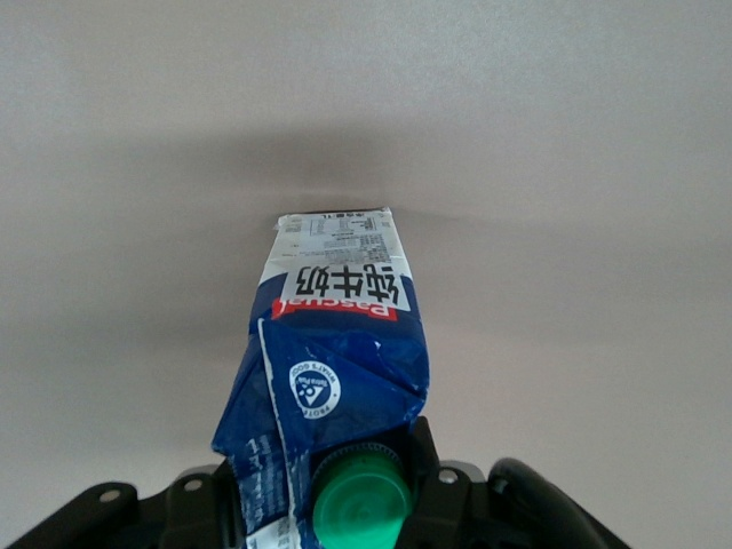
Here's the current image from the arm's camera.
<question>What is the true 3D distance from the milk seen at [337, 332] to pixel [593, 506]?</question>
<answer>Close to 395 millimeters.</answer>
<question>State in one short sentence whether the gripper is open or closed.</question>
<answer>The gripper is closed around an object.</answer>
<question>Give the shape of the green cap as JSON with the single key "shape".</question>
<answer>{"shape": "round"}</answer>
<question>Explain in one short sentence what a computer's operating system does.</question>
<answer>It manages the computer's hardware and lets other programs run.</answer>
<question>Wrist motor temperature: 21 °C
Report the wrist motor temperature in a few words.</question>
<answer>21 °C</answer>
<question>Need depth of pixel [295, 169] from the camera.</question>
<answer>297 millimeters.</answer>
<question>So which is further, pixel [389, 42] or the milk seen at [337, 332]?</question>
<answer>Pixel [389, 42].</answer>
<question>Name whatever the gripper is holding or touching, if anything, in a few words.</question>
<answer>a blue and white milk carton</answer>
